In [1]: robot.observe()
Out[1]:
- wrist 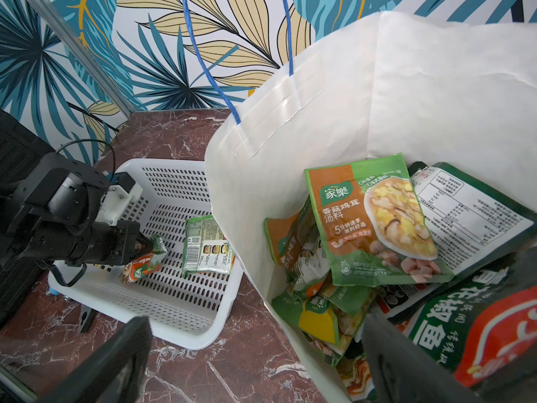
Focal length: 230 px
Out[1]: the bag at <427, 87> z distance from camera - 0.254 m.
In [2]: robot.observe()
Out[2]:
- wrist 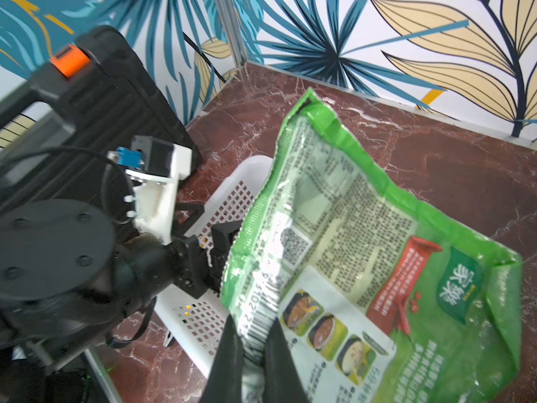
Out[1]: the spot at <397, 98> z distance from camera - 0.283 m.
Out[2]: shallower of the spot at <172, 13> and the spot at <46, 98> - The spot at <46, 98>.
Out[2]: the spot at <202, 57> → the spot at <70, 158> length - 0.449 m.
